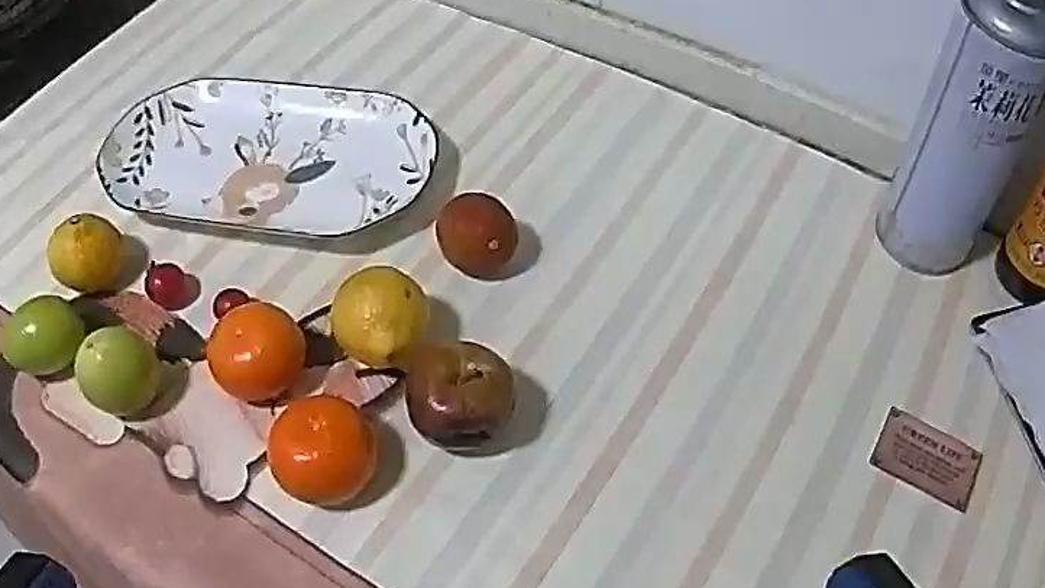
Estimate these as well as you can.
(1) If a slot were cut just big enough for the round fruit seen at (323, 442) to pass through lying flat, could the oval patterned plate seen at (235, 154) also pass through it?
Solution: no
(2) Does hugging the right side of the frame give less or more clearance from the round fruit seen at (323, 442) than hugging the left side?
Solution: more
(3) Which would you need a smaller bag to carry, the round fruit seen at (323, 442) or the oval patterned plate seen at (235, 154)?
Solution: the round fruit
(4) Should the camera swing right or left to carry the oval patterned plate seen at (235, 154) away from the centre of the view?
Solution: right
